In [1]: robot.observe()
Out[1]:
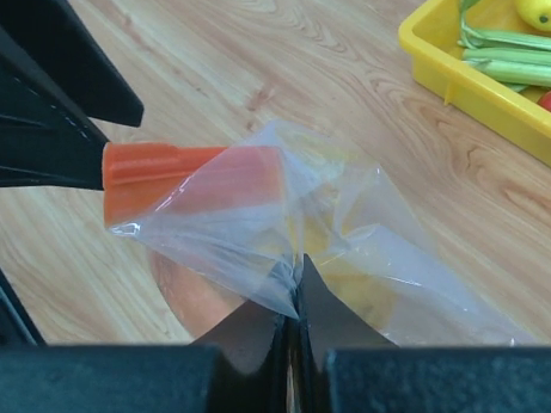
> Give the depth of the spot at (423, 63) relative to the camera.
Around 39.6 centimeters.
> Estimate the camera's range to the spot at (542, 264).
Around 33.7 centimeters.
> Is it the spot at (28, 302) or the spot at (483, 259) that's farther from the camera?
The spot at (28, 302).
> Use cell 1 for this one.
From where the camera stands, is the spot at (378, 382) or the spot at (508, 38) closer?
The spot at (378, 382).
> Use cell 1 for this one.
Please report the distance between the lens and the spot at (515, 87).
Around 39.1 centimeters.
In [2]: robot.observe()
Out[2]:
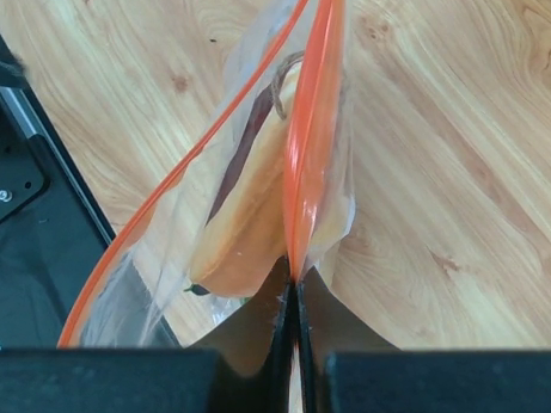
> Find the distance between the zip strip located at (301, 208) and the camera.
Around 12.4 centimeters.
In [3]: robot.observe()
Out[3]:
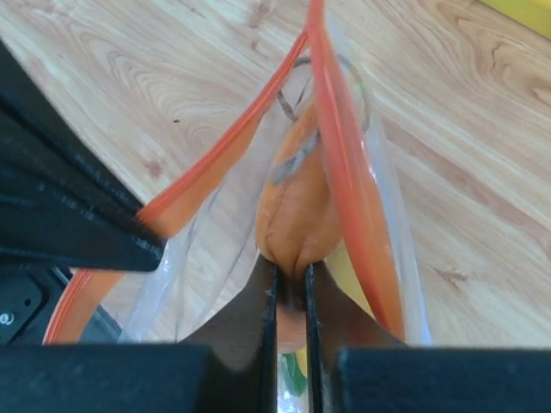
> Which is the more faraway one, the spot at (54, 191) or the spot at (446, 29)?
The spot at (446, 29).
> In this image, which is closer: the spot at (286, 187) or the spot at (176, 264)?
The spot at (286, 187).
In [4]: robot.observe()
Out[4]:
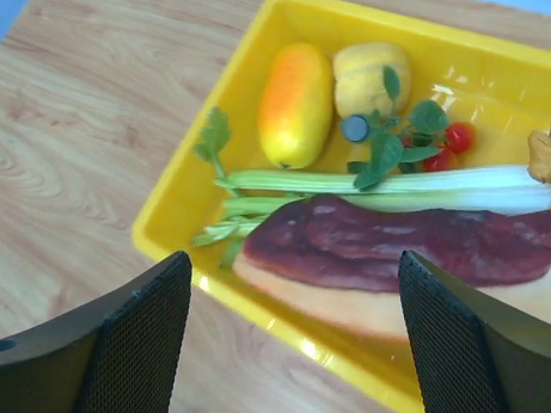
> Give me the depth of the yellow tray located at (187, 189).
Around 38.5 centimeters.
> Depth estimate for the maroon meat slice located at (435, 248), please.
Around 26.1 centimeters.
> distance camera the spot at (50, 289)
Around 46.2 centimeters.
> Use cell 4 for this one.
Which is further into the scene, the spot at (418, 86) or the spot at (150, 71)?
The spot at (150, 71).
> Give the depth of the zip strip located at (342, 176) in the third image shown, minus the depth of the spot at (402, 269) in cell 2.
-23.1 centimeters.
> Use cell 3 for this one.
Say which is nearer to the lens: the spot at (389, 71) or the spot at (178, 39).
The spot at (389, 71).
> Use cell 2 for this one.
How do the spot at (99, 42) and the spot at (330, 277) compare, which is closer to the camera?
The spot at (330, 277).
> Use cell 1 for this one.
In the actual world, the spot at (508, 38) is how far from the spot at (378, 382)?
Around 45.4 centimeters.
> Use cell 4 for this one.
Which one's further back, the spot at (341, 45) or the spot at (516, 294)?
The spot at (341, 45).
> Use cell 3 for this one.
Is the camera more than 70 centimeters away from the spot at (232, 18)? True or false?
False.
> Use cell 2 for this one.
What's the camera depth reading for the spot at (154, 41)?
Around 41.1 centimeters.
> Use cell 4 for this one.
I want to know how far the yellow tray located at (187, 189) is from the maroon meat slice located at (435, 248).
Around 20.9 centimeters.
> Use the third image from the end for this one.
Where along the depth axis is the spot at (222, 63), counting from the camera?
Around 39.4 centimeters.
